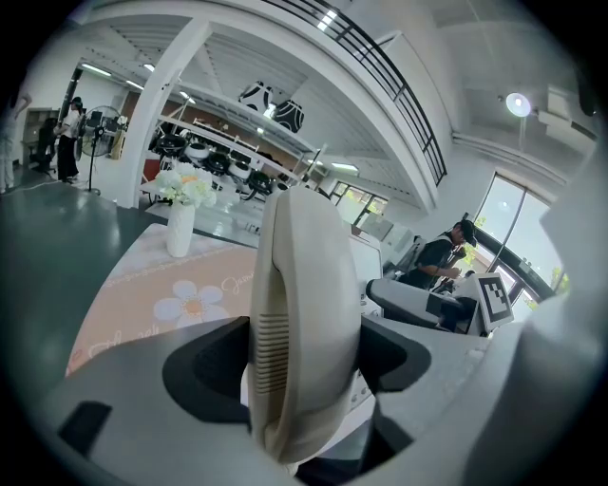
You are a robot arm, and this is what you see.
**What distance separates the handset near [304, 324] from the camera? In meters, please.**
0.07

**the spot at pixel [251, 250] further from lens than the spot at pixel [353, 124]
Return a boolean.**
false

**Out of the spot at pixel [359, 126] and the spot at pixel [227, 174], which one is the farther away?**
spot at pixel [359, 126]

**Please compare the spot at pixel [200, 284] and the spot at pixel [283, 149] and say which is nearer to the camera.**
spot at pixel [200, 284]

